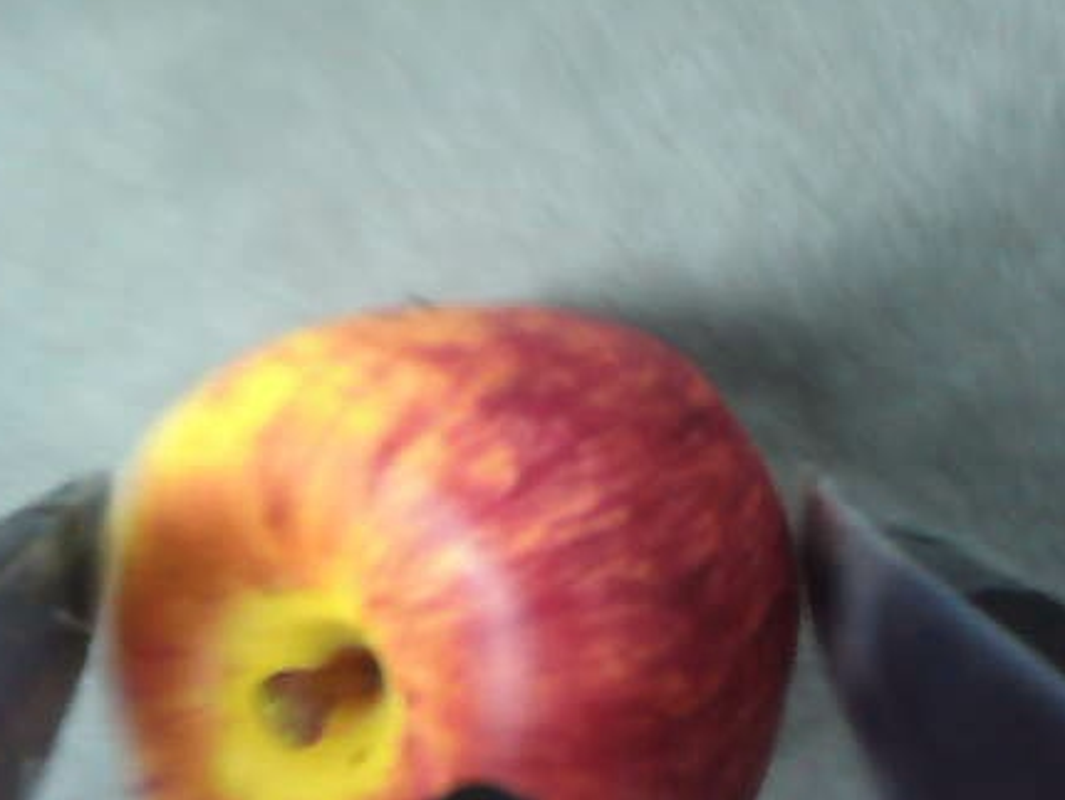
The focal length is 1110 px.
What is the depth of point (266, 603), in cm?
10.4
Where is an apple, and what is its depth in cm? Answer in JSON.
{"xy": [432, 548], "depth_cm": 9.5}
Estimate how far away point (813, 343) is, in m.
0.161
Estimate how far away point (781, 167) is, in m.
0.165
